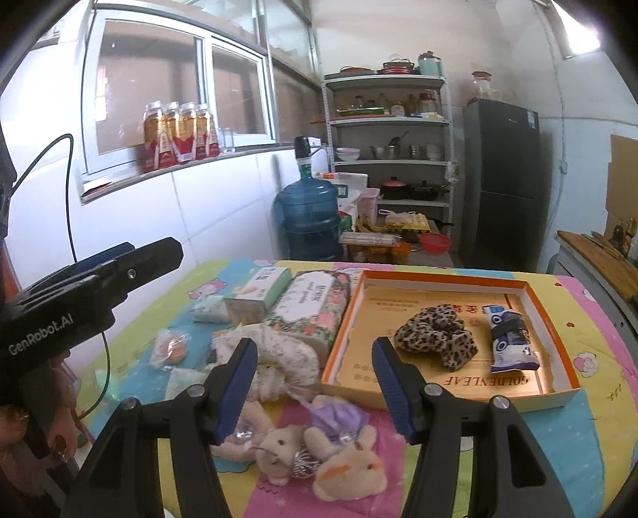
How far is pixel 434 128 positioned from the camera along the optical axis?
1.686 meters

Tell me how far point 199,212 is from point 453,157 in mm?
1797

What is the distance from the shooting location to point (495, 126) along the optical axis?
3.698ft

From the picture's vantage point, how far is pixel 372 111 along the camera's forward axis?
1.550 meters

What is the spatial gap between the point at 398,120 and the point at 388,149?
0.947ft

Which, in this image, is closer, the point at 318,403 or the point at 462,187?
the point at 318,403

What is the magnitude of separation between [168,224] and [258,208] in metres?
0.458

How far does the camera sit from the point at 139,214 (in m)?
0.424

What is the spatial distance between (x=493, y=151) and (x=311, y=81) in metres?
1.516

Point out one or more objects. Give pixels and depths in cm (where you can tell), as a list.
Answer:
- orange-rimmed cardboard tray (530,293)
- leopard-print scrunchie (435,335): 24.0 cm
- green-white box (259,295): 30.4 cm
- floral cloth scrunchie (279,359): 22.6 cm
- blue-and-white rolled pack (510,339): 21.5 cm
- floral wipes pack (315,307): 28.2 cm

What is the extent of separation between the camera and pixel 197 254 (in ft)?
2.041

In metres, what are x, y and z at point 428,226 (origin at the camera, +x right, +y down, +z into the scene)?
(0.724, -0.338, 1.438)

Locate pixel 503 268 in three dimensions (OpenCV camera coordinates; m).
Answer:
(1.579, -0.086, 1.627)

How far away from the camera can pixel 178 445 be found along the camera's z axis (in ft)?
0.159

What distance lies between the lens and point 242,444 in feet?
0.570

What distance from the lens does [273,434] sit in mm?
175

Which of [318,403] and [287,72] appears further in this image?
[287,72]

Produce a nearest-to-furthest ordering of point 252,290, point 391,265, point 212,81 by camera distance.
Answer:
point 252,290 → point 391,265 → point 212,81
